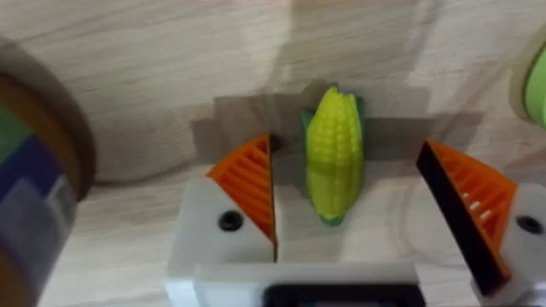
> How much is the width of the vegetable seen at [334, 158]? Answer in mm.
Around 34 millimetres
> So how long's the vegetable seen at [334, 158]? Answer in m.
Around 0.091 metres
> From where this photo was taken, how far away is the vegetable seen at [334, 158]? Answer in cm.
Around 18.3 centimetres
